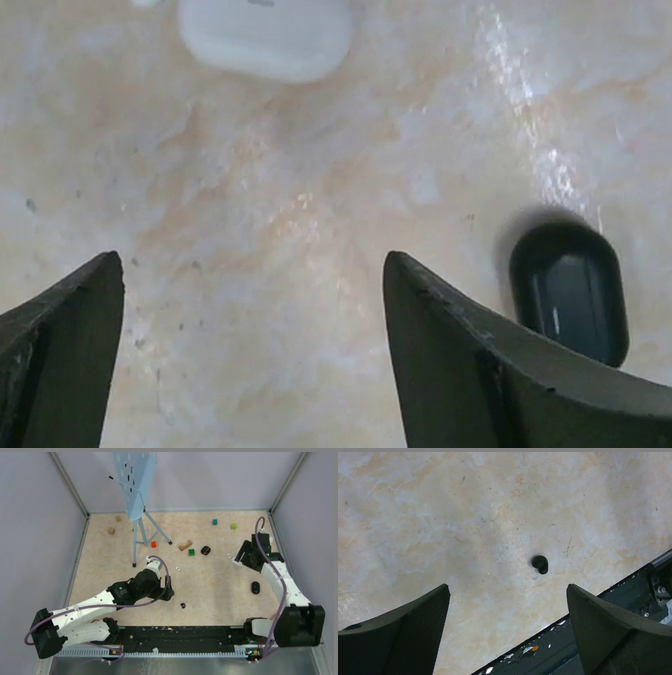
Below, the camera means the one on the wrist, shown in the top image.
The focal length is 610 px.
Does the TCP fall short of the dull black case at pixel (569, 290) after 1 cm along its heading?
yes
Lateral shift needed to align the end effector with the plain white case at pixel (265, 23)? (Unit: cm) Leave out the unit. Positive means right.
0.3
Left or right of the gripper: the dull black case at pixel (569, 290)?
right
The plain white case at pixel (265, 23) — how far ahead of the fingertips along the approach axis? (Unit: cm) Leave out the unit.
10.6
